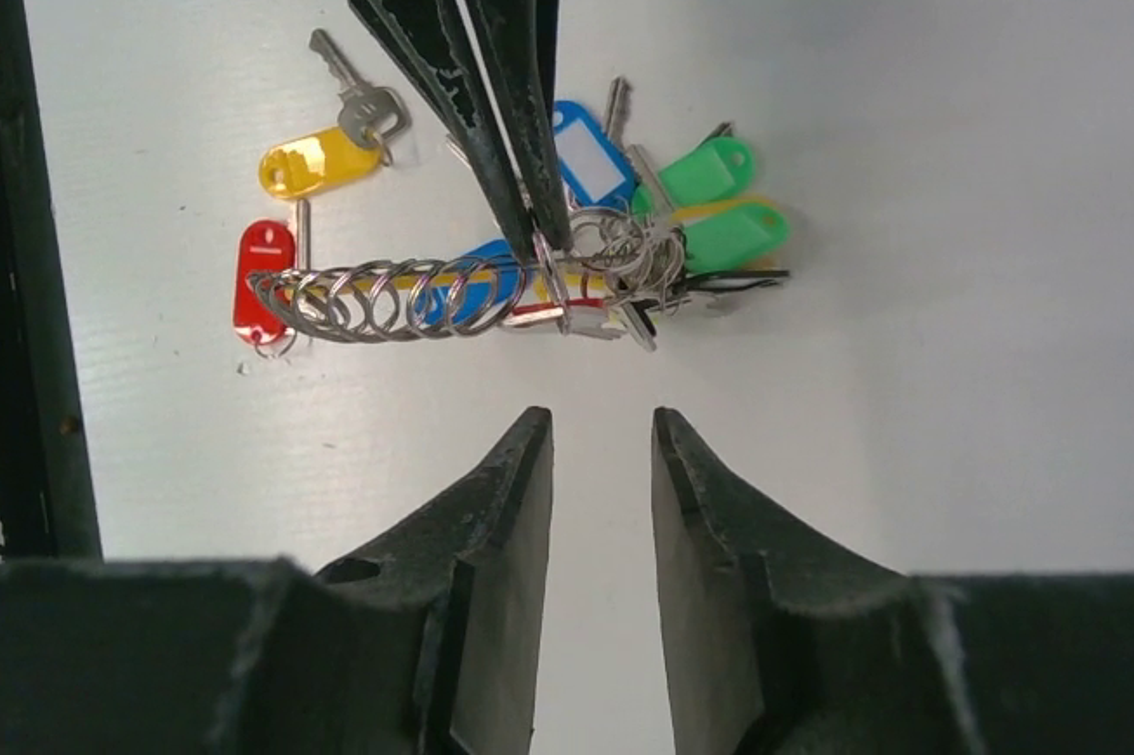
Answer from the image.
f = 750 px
### Suppose a hand passes sideways just in front of the lens, blocking the red-tagged key at column 268, row 243 earlier than the blue tag at column 599, row 177. From which side, left or right, did it enter?
A) left
B) right
A

### If my eyes are on the red-tagged key at column 268, row 243 and I'm where the camera is, should I glance right or left to spot the blue tag at column 599, row 177?
A) right
B) left
A

